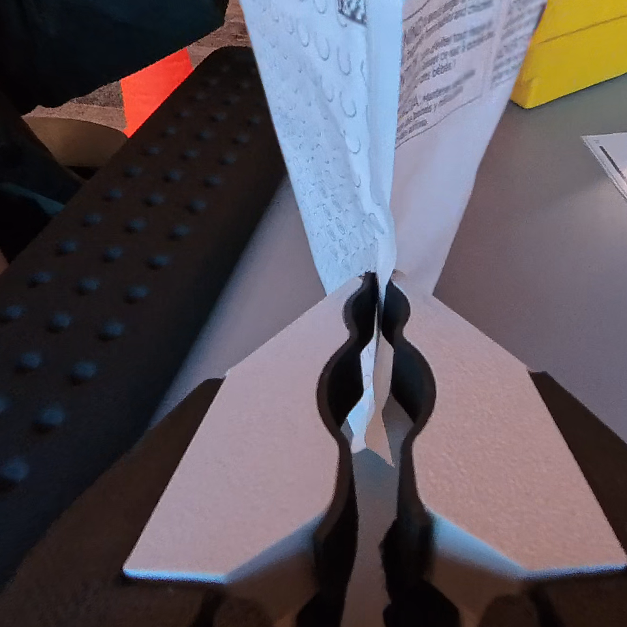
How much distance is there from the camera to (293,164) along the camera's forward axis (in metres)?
0.163

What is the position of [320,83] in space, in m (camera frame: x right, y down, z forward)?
(0.003, -0.053, 0.124)

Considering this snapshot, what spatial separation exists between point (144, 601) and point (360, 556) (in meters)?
0.131

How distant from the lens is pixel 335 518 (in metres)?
0.071

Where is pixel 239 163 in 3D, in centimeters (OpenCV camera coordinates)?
(-3.9, -8.4, 30.9)

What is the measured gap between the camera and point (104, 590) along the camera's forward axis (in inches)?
2.59

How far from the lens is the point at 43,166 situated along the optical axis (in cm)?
39.9

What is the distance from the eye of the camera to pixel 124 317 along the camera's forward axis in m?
0.237

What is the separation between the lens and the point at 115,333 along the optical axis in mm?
236

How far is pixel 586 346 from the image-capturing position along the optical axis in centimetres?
22.6

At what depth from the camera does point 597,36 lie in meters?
0.337

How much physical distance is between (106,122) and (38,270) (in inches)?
68.49

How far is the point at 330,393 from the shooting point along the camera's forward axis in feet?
0.317

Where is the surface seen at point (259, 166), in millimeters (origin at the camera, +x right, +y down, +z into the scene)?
(-28, -83, 309)
